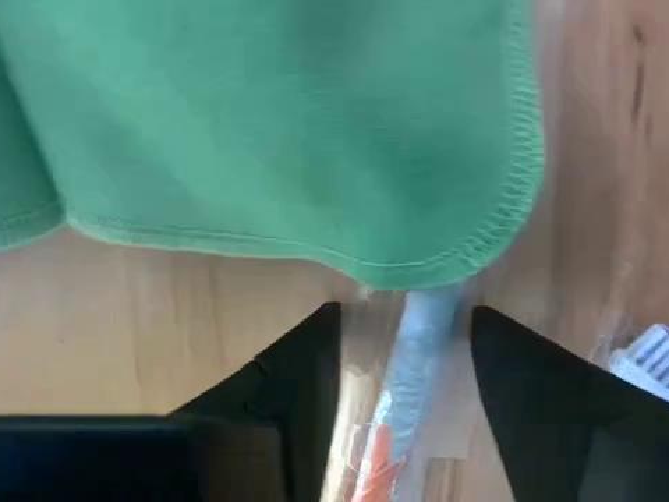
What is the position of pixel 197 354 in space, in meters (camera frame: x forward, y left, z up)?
(0.111, 0.033, -0.025)

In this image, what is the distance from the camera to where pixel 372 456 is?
0.11 m

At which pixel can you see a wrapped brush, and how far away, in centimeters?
(410, 366), 10.4 centimeters

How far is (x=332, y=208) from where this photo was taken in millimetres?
97

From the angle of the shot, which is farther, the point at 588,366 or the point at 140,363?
the point at 140,363

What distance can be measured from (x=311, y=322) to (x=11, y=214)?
70mm

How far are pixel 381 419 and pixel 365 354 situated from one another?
0.060ft

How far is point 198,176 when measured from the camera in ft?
0.32

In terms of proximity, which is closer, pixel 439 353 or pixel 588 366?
pixel 588 366

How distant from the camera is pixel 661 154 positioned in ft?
0.28

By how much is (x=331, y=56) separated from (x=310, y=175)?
0.077ft

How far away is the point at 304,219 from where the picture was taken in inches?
3.89

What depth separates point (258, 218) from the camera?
100 millimetres

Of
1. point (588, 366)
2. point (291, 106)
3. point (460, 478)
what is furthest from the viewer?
point (460, 478)

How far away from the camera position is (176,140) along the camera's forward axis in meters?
0.10

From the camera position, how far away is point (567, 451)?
63 mm

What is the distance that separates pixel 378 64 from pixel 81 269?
0.268 feet

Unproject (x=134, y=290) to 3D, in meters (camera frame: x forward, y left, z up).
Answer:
(0.110, 0.047, -0.009)
